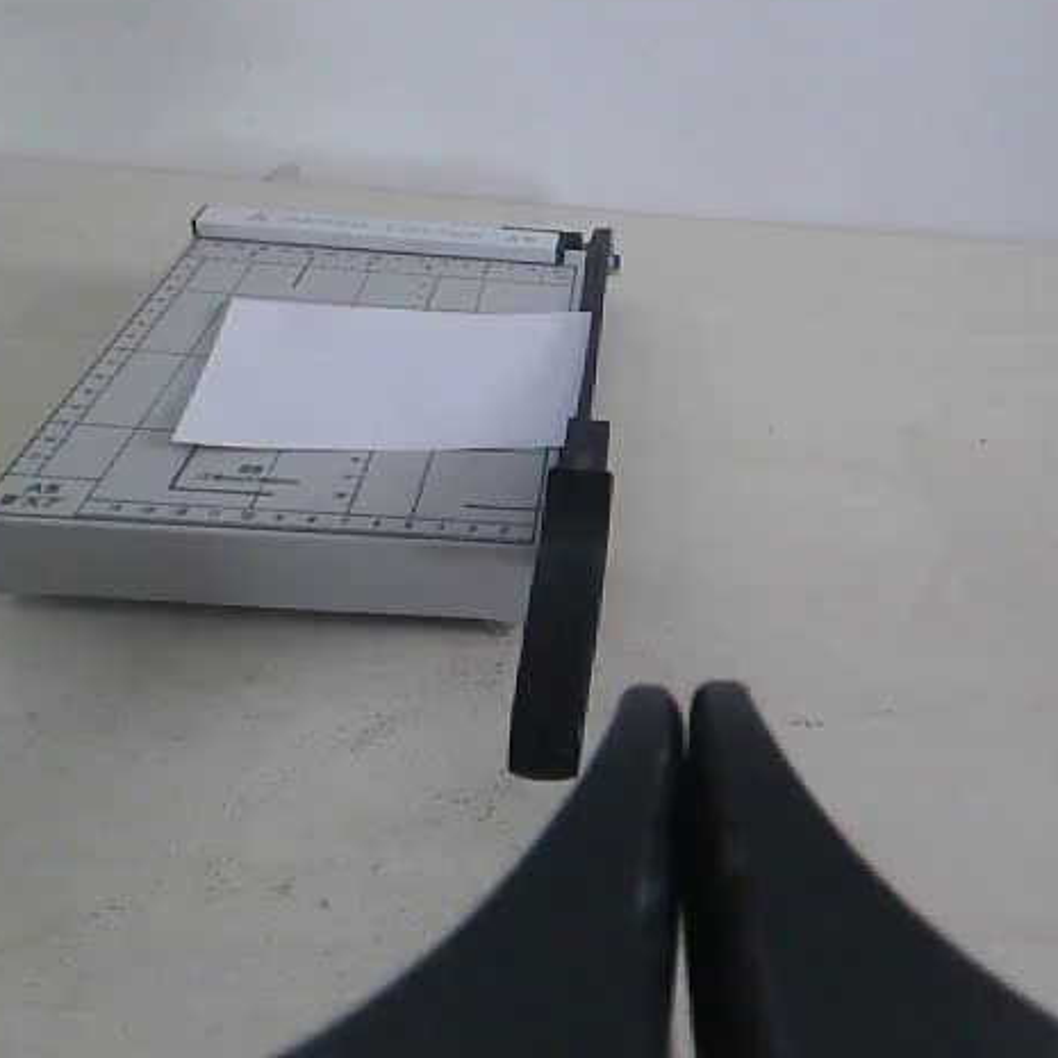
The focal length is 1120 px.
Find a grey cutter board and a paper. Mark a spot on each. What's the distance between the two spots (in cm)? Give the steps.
Grey cutter board: at (112, 510), depth: about 35.1 cm
Paper: at (315, 376), depth: about 42.0 cm
Offset in the image plane: about 6.1 cm
Depth offset = 42.0 - 35.1 = 6.9 cm
Distance = sqrt(offset in the image plane^2 + depth offset^2) = sqrt(6.1^2 + 6.9^2) = 9.2 cm
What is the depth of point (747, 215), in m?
0.67
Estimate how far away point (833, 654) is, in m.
0.38
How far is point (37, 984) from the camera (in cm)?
26.8
